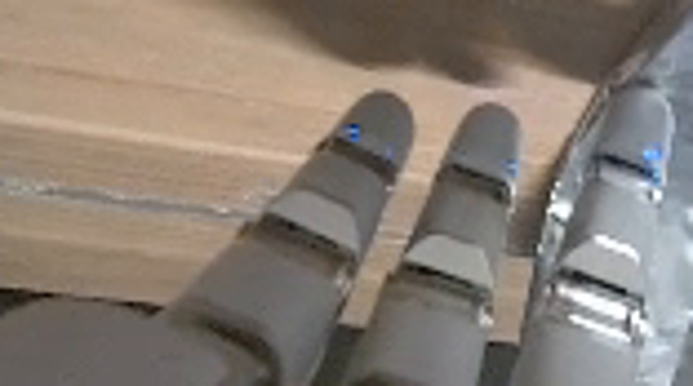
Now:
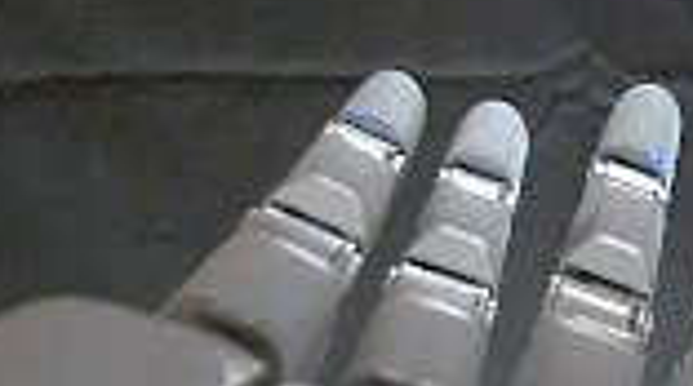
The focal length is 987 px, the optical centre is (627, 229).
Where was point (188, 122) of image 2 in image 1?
out of view
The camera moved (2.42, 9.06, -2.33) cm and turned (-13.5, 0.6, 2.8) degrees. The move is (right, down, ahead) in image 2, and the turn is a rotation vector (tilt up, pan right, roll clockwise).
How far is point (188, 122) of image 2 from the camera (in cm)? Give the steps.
Same point in image 1: out of view, so can't triangulate
Depth by eye ≈ 58.5 cm
